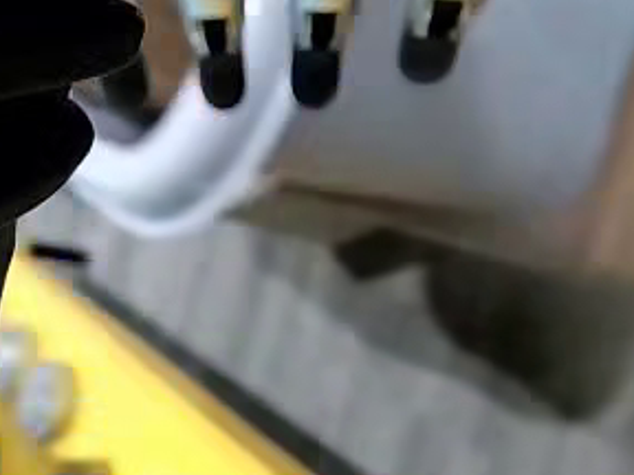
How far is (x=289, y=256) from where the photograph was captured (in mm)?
889

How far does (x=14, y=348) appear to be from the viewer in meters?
0.899

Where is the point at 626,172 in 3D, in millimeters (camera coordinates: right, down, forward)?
(199, -43, 458)

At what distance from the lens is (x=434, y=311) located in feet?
2.394

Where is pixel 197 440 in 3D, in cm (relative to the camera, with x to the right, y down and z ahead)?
(-11.3, 19.3, 64.0)

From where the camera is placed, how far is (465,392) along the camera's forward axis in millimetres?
694

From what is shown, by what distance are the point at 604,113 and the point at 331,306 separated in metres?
0.462

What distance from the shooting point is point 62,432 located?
2.592 feet

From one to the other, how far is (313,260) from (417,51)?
2.309ft

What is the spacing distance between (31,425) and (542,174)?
673 mm

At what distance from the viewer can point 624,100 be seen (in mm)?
433

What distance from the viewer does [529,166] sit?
0.378m

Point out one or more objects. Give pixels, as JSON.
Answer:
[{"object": "white rail", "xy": [205, 159]}]

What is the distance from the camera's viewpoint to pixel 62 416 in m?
0.766

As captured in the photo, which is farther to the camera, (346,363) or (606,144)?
(346,363)

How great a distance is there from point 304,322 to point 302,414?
0.359ft
